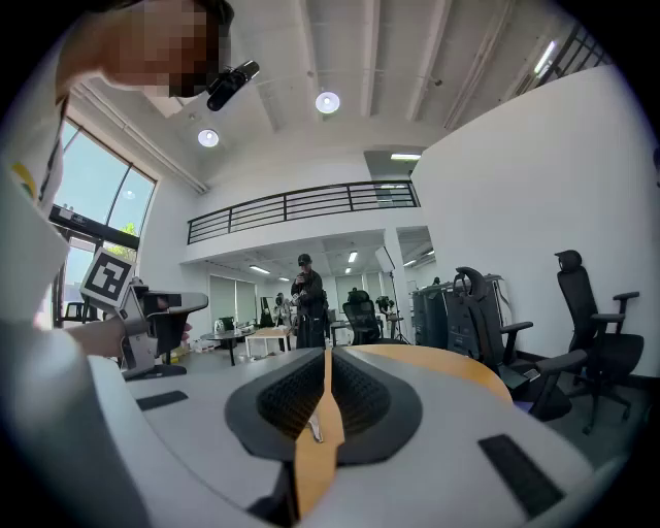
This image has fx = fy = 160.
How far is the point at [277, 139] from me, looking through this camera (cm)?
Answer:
From where the picture was taken, the point at [277, 139] is about 377.4 cm away.
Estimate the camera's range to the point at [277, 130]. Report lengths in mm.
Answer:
The point at [277, 130] has a depth from the camera of 3783 mm.
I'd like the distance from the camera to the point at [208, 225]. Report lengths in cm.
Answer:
The point at [208, 225] is at a depth of 351.3 cm.
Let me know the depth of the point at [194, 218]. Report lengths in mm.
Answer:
From where the picture was taken, the point at [194, 218] is about 3651 mm away.
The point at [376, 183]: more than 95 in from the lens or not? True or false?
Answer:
True
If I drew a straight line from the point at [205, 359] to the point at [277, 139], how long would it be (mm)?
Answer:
The distance separating the point at [205, 359] and the point at [277, 139] is roughly 6252 mm.
